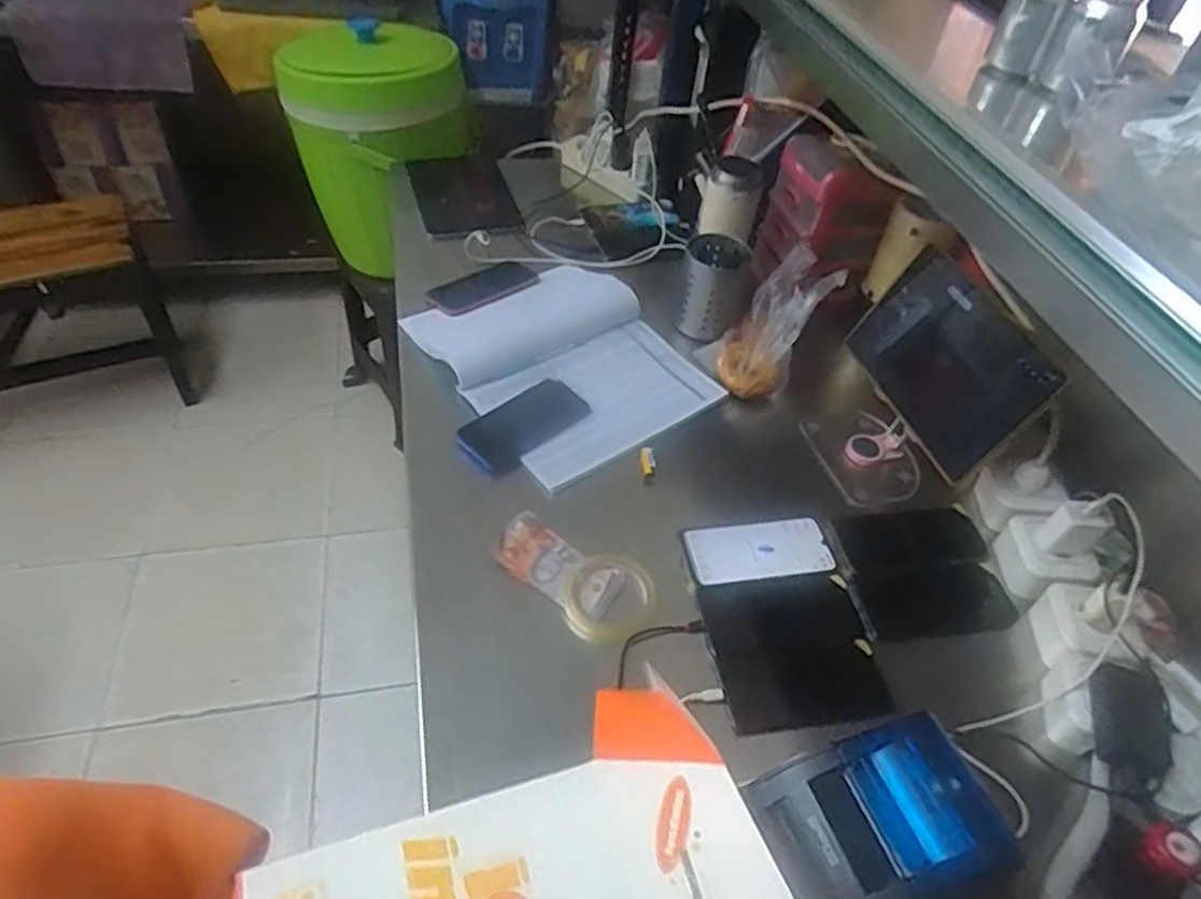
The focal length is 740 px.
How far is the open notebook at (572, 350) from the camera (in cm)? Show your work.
Opposite edges: (401, 322), (724, 396)
True span parallel to the image plane ≈ 45.1 cm
Apparent span = √((724 - 401)² + (396 - 322)²) = 331 px
Depth = focal length · true span / apparent span = 740 · 45.1 / 331 = 100.8 cm
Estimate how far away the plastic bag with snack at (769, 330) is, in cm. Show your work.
Opposite edges: (815, 255), (729, 393)
True span parallel to the image plane ≈ 22.3 cm
Apparent span = √((815 - 729)² + (393 - 255)²) = 163 px
Depth = focal length · true span / apparent span = 740 · 22.3 / 163 = 101.2 cm
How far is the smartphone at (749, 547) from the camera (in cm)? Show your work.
Opposite edges: (687, 561), (829, 544)
True span parallel to the image plane ≈ 15.9 cm
Apparent span = √((829 - 687)² + (561 - 544)²) = 143 px
Depth = focal length · true span / apparent span = 740 · 15.9 / 143 = 82.3 cm
